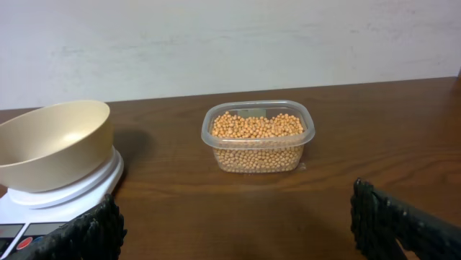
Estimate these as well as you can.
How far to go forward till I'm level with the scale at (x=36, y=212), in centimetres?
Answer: 15.0
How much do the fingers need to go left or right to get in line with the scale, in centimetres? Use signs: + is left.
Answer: +24.5
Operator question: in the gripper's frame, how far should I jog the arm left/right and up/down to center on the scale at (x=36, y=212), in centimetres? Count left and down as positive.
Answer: (+24.5, +14.8)
